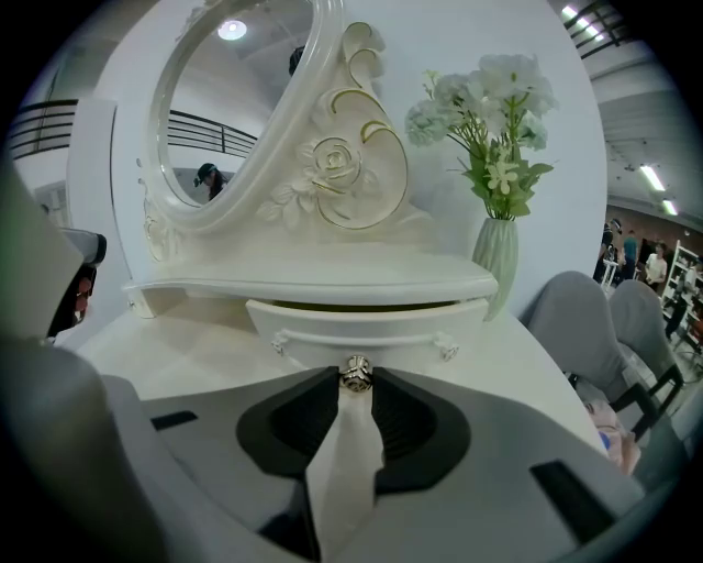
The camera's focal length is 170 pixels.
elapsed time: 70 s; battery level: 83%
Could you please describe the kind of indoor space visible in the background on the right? It is a large, brightly lit indoor space with people, grey chairs and white shelving.
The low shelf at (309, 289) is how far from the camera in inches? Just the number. 3.9
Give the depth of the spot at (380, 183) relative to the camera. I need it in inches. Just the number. 6.7
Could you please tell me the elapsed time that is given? 70 s
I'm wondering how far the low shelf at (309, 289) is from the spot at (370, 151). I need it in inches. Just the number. 6.7
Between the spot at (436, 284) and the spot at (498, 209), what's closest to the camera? spot at (436, 284)
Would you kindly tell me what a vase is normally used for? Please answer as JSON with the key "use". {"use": "holding and displaying flowers"}
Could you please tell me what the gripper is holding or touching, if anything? The gripper's jaws are closed around a shiny, patterned metallic knob.
